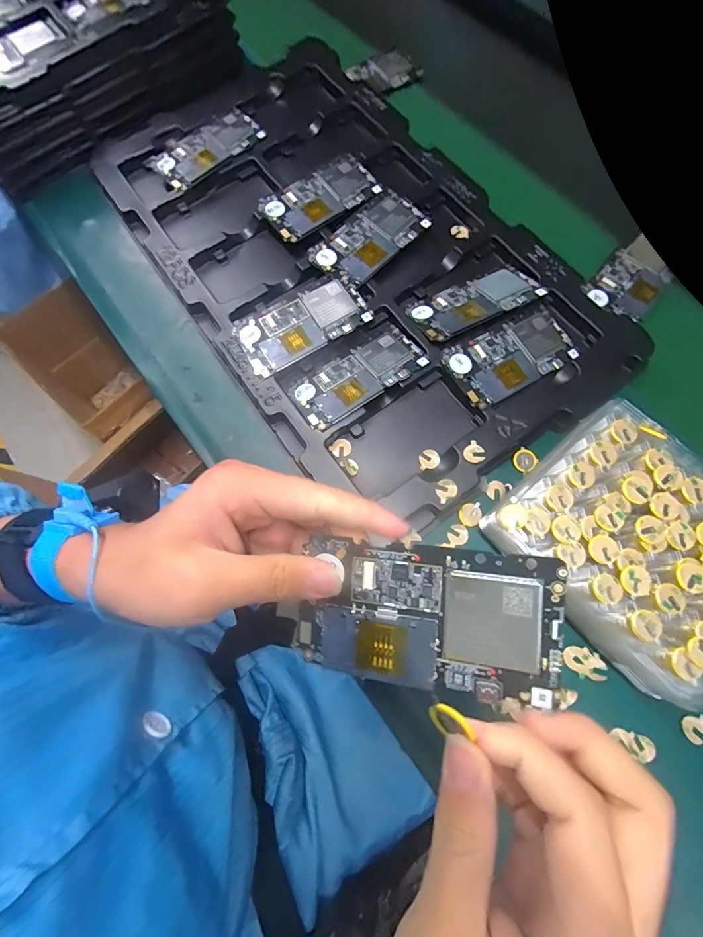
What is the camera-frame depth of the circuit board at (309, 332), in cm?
38.3
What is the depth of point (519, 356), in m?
0.361
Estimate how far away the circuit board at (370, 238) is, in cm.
40.8
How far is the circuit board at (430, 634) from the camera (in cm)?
19.0
